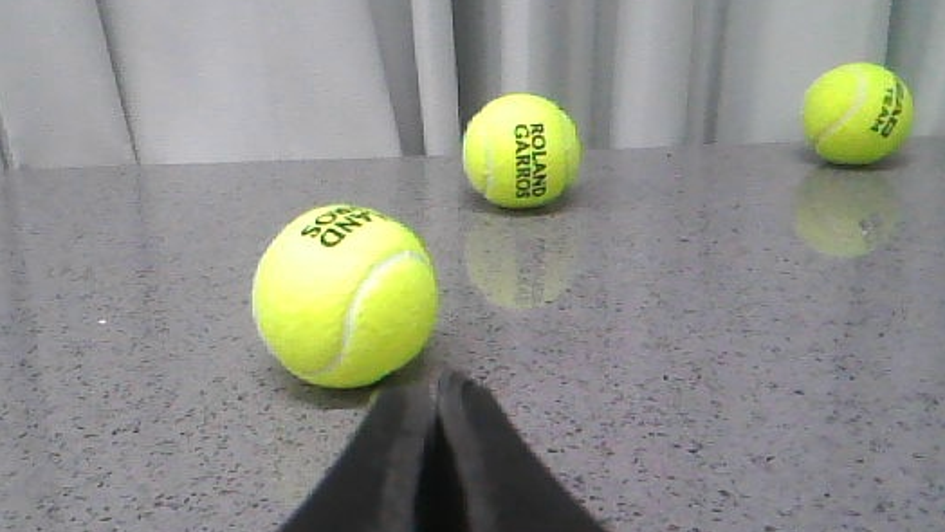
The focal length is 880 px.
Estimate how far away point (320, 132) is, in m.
0.658
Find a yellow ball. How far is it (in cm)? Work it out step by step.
Position in the image: (347, 296)
Edge pixels: (251, 296), (439, 296)
Span in the image = 439 - 251 = 188 px
True span ≈ 6.8 cm
Distance = focal length · true span / span in the image = 880 · 6.8 / 188 = 31.8 cm
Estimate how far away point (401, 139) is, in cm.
66.9
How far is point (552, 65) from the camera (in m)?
0.643
